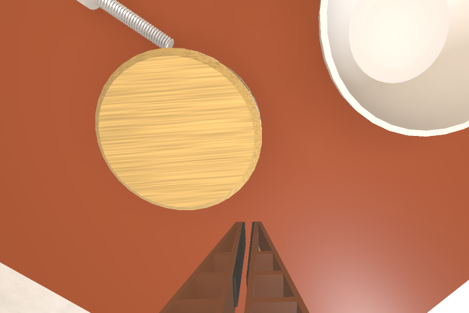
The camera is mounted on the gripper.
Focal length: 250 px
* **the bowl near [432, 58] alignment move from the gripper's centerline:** 10.9 cm right; 8.6 cm up
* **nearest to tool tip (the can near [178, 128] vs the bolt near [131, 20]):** the can
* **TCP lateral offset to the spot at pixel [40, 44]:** 12.0 cm left
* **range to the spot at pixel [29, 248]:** 17.9 cm
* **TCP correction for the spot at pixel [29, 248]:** 16.1 cm left; 4.1 cm down
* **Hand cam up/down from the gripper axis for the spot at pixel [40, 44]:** up
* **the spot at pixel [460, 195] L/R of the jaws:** right
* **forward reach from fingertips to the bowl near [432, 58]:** 5.1 cm
